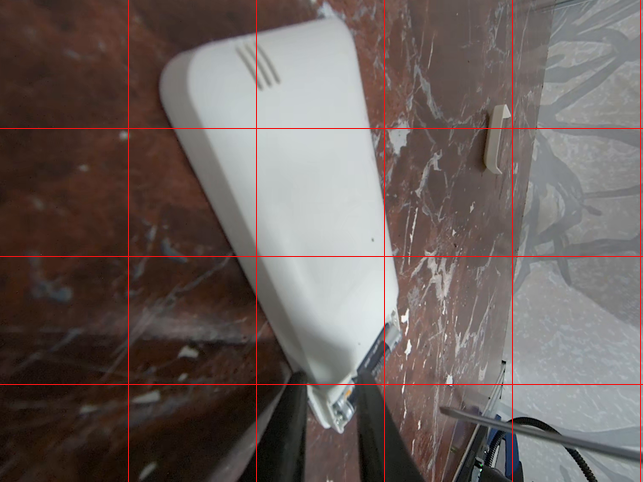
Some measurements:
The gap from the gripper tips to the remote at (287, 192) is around 0.064 m.
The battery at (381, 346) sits 0.029 m from the gripper's fingertips.
